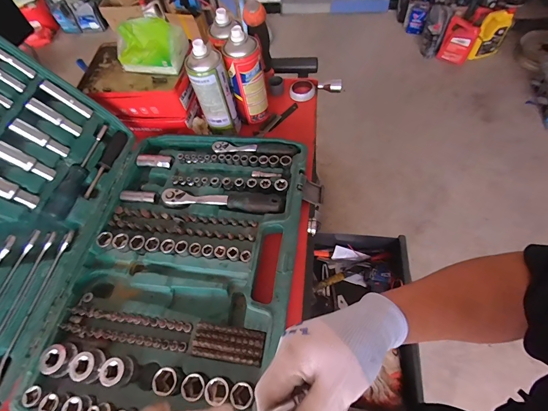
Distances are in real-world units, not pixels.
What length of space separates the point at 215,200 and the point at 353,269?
885 millimetres

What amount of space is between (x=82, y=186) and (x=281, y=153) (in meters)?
0.342

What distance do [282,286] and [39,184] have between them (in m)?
0.394

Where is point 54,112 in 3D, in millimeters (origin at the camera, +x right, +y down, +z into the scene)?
(-354, -150, 486)

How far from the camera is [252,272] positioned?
1.365ft

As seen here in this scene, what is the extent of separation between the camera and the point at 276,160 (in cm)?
51.7

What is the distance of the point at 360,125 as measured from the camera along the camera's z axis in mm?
1945

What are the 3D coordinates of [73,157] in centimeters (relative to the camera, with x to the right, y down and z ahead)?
(-33.3, -7.9, 49.9)

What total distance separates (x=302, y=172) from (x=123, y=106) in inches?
14.67

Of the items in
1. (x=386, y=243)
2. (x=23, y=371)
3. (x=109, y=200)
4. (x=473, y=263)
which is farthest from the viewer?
(x=386, y=243)

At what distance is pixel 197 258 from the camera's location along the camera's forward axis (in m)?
0.448

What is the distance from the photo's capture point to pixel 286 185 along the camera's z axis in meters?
0.485

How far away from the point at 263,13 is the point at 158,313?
0.509 meters

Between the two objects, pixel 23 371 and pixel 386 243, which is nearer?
pixel 23 371

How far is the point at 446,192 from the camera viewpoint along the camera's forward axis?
171.1 centimetres

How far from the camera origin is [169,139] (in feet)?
1.888

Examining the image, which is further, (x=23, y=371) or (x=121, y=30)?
(x=121, y=30)

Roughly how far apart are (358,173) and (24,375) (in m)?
1.718

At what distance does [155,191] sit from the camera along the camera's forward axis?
0.525m

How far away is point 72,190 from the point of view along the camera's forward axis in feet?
1.610

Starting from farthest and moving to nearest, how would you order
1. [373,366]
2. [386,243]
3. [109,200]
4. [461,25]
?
[461,25], [386,243], [109,200], [373,366]

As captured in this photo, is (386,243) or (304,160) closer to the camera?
(304,160)

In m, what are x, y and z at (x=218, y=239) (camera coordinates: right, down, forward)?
(-0.087, 0.053, 0.470)
